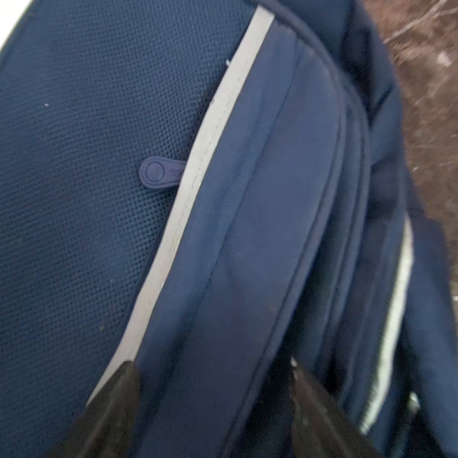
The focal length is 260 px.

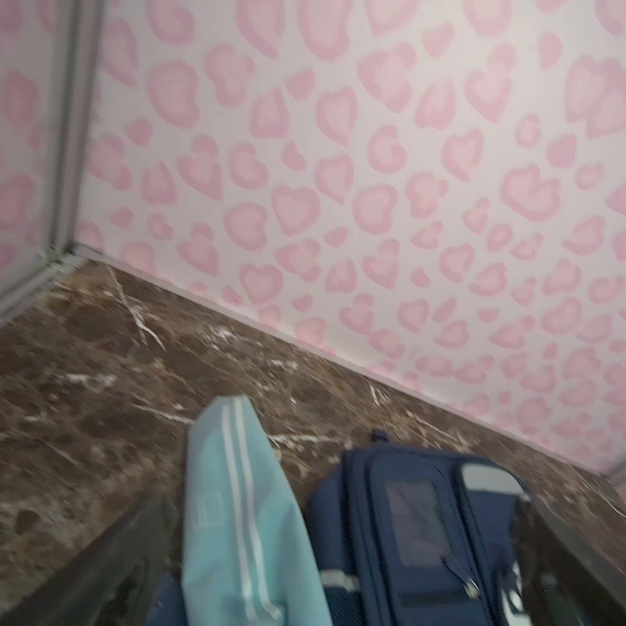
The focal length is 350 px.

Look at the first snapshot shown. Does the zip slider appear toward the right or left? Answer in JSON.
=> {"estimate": "left"}
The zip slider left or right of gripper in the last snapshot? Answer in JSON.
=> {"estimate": "right"}
